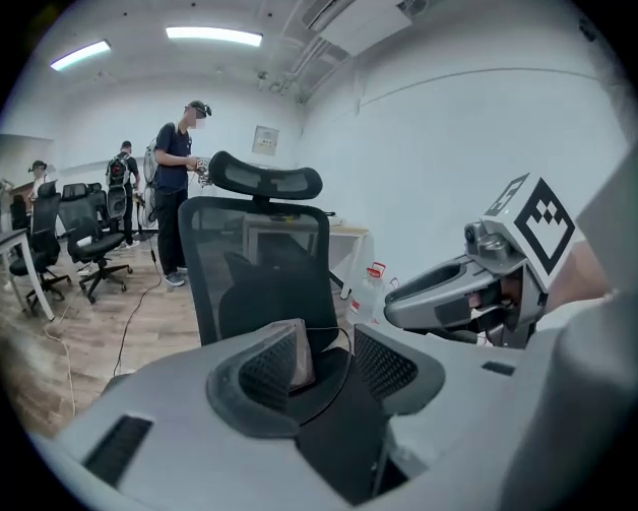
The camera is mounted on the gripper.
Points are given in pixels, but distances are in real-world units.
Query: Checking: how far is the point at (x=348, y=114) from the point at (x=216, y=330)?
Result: 7.6 ft.
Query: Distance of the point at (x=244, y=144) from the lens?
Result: 7.6 ft.
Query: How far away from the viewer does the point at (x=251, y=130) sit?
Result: 7.4 ft.
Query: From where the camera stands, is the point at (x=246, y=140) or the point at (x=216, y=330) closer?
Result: The point at (x=216, y=330).
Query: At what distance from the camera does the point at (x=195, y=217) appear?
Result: 1.2 ft.
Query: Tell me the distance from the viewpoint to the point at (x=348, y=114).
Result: 4.7 ft.
